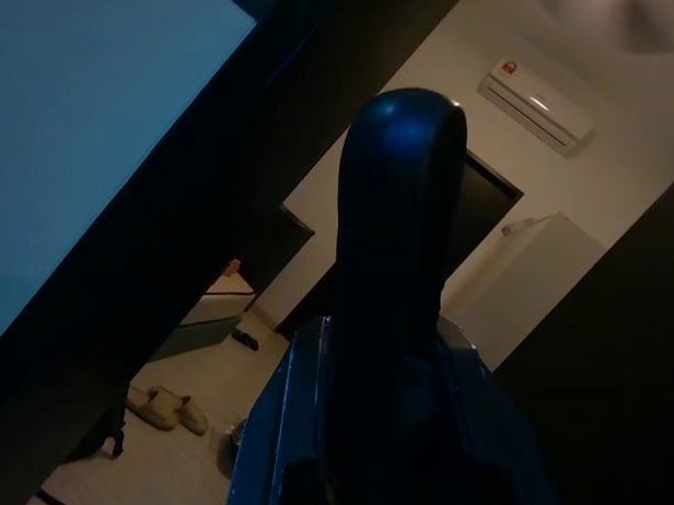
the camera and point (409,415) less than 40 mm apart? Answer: nope
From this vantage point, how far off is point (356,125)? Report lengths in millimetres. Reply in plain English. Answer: The distance between the lens and point (356,125) is 67 mm.
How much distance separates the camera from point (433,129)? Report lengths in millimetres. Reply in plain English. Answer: Point (433,129) sits 65 mm from the camera.
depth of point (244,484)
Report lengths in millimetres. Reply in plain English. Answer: Point (244,484) appears at a camera distance of 61 mm.
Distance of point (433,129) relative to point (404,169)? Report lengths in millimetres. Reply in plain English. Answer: The distance of point (404,169) from point (433,129) is about 8 mm.
